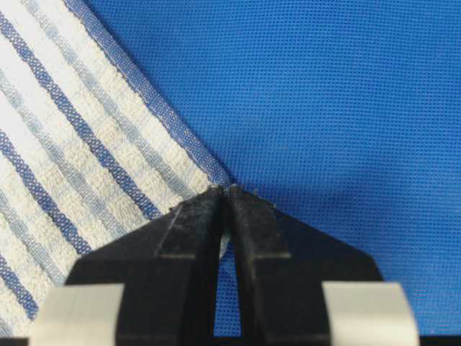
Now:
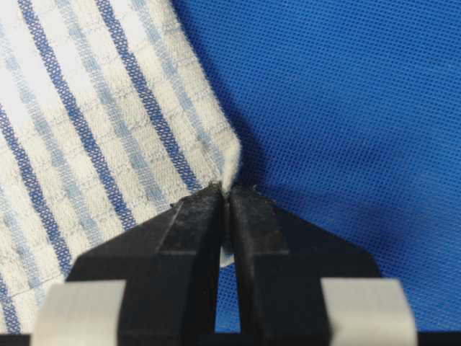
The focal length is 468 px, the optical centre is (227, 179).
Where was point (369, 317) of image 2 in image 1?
on the gripper
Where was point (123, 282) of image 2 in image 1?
on the gripper
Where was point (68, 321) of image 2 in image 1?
on the gripper
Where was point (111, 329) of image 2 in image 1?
on the gripper
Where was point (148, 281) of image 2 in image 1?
on the gripper
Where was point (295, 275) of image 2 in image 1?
on the gripper
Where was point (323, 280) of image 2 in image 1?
on the gripper
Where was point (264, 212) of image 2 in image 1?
on the gripper
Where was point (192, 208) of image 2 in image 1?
on the gripper
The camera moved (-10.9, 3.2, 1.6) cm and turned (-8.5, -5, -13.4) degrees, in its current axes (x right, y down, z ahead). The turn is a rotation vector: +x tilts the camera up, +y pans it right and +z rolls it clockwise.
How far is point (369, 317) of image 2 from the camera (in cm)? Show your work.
In image 1: it moves with the camera, so can't triangulate
Depth by eye ≈ 7.5 cm
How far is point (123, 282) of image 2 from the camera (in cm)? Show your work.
In image 1: it moves with the camera, so can't triangulate
Depth by eye ≈ 7.9 cm
